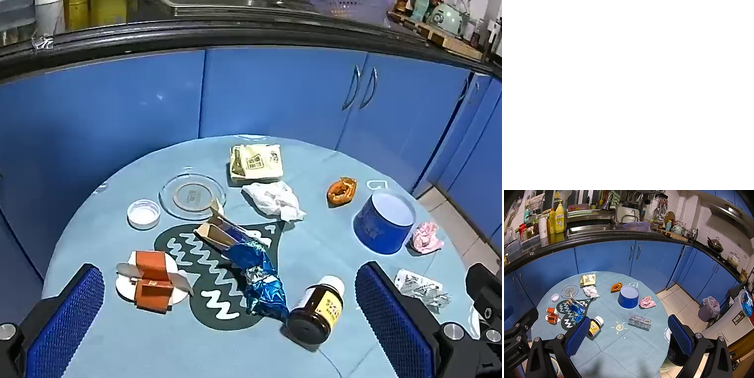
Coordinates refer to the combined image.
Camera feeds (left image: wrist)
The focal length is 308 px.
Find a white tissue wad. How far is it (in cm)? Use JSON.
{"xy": [274, 200], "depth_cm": 38.3}
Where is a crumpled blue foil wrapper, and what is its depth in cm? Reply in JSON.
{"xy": [262, 282], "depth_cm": 28.7}
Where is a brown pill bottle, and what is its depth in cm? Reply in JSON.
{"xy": [317, 307], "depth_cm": 25.4}
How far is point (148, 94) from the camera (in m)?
0.421
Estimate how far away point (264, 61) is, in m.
0.474
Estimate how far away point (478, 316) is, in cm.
28.4
